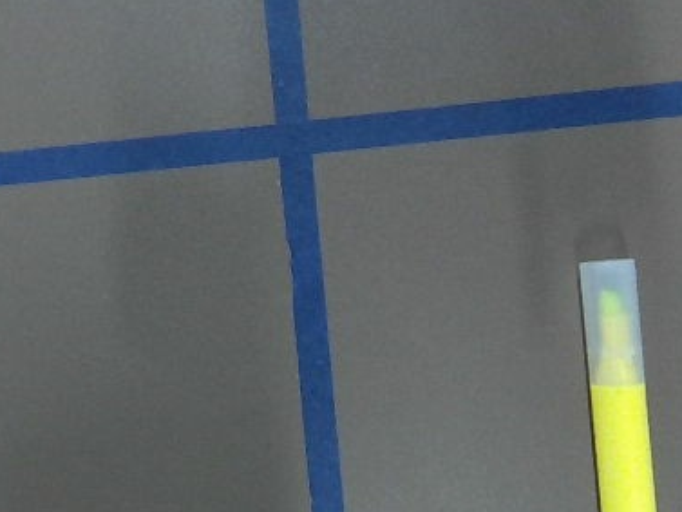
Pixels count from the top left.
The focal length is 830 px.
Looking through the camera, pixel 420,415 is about 25.2 centimeters away.
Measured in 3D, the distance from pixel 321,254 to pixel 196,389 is 5.7 centimeters.
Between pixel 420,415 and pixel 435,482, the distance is 2.1 centimeters.
